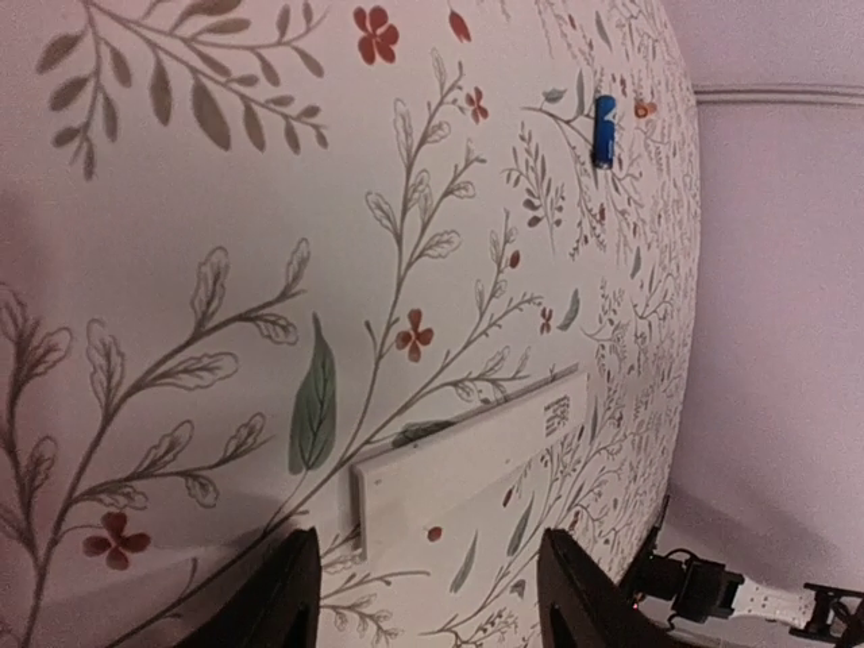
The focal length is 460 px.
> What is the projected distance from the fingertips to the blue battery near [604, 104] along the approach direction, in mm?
182mm
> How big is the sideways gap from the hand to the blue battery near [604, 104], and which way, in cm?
Right 9.3cm
